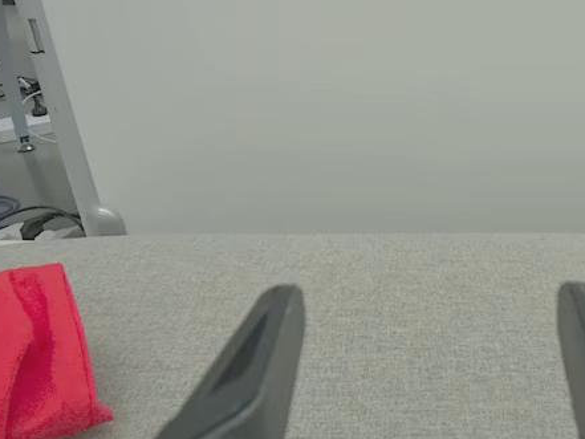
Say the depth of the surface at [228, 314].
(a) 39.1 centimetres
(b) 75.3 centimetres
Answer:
(a) 39.1 centimetres
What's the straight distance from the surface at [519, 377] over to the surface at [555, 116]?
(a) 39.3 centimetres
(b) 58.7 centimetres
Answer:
(a) 39.3 centimetres
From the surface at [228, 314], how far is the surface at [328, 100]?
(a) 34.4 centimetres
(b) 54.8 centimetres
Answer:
(a) 34.4 centimetres
